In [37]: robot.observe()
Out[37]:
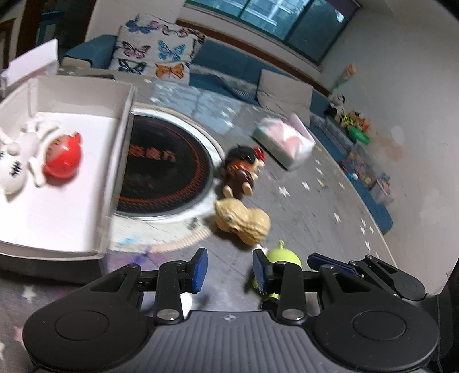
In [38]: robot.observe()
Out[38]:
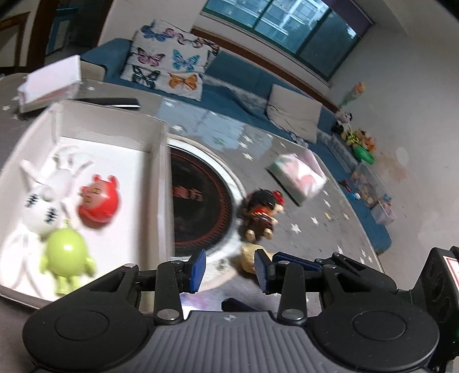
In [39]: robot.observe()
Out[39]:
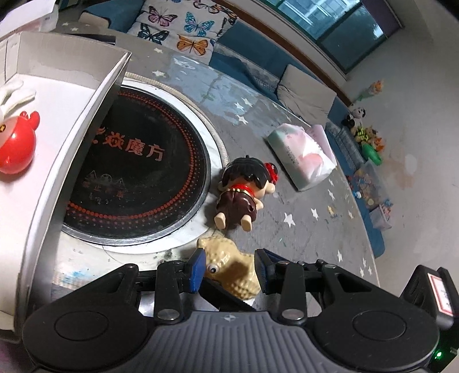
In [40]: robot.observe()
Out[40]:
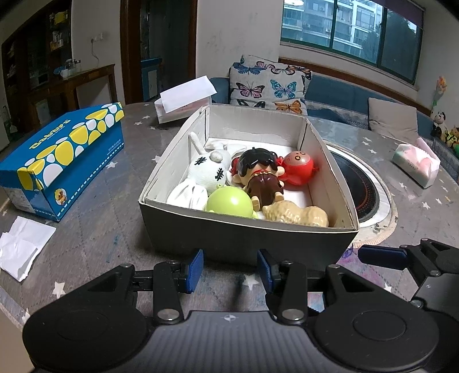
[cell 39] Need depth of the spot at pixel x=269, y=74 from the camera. 1.650 meters
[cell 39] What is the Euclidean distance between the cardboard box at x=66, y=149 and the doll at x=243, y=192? 0.166 meters
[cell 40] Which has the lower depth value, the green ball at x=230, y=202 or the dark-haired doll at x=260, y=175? the green ball
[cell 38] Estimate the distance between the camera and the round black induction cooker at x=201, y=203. 0.349 meters
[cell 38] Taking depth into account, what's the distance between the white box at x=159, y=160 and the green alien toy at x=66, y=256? 0.164 meters
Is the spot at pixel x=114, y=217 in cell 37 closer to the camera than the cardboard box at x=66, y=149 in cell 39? no
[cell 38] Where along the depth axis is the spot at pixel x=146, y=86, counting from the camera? 1.216 meters
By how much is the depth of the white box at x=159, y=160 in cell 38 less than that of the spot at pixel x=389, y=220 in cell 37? 1.312 meters
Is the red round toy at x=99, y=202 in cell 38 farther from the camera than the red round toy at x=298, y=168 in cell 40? no
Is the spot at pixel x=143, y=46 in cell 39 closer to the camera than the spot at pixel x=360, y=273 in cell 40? no
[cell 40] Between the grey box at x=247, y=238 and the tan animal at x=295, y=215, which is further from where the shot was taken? the tan animal
